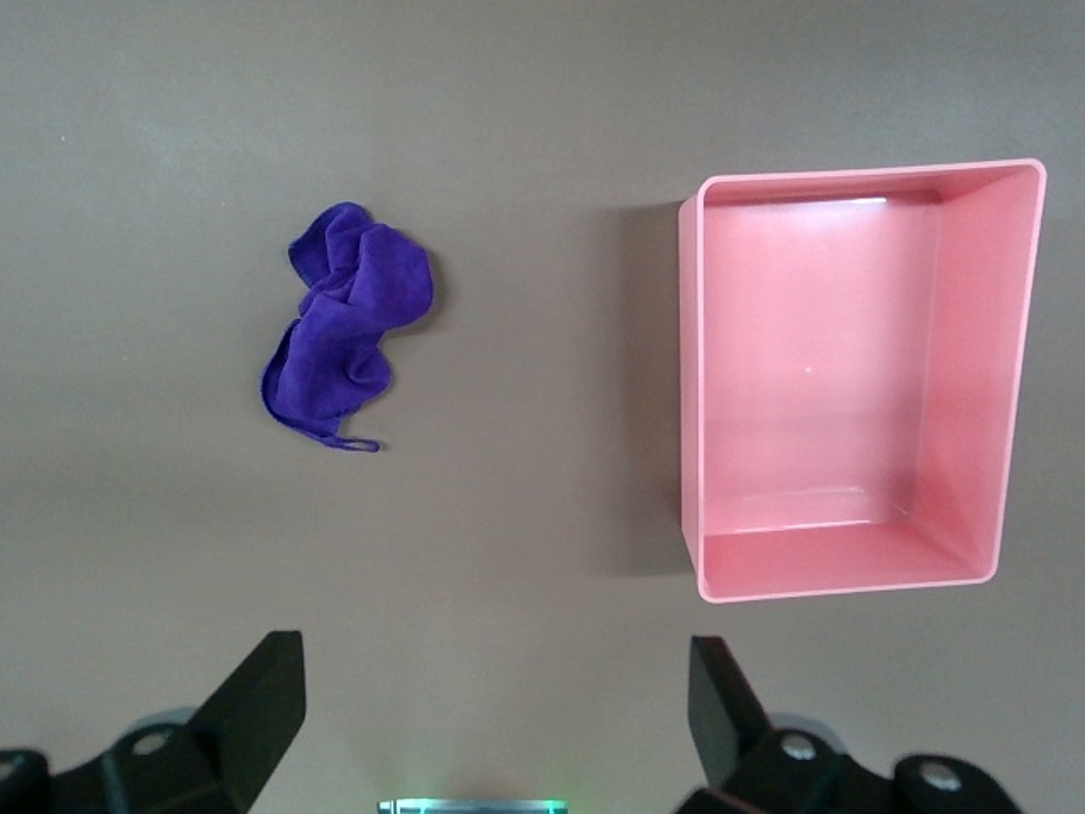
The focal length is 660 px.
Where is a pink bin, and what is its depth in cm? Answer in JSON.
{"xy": [856, 297], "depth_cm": 56.3}
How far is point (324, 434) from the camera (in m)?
0.561
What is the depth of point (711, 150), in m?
0.531
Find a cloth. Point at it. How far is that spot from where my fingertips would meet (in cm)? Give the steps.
Where the fingertips would meet: pixel (503, 648), depth ≈ 16.4 cm
Cloth: pixel (367, 275), depth ≈ 49.1 cm
Ahead = object depth - fingertip depth = 49.1 - 16.4 = 32.7 cm
Right of the fingertips ≈ -12.4 cm
Down from the fingertips ≈ -16.0 cm
Straight-line distance = √(ahead² + right² + down²) = √(32.7² + (-12.4)² + (-16.0)²) = 38.5 cm
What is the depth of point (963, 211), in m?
0.525
